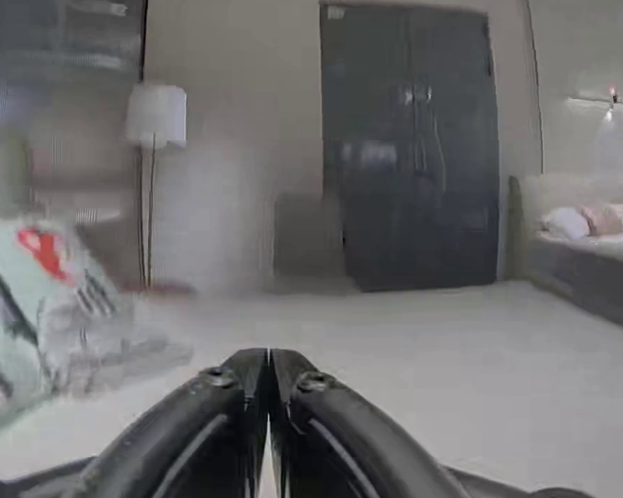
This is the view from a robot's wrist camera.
Query: How far away from the viewer does point (152, 270) sit? Answer in m. Leave out the unit.
Result: 2.94
Query: Which lies at the greater depth: point (170, 34) or point (556, 310)?
Result: point (170, 34)
Query: Which is nearer to us in this shot, point (229, 217) or point (1, 214)?
Result: point (1, 214)
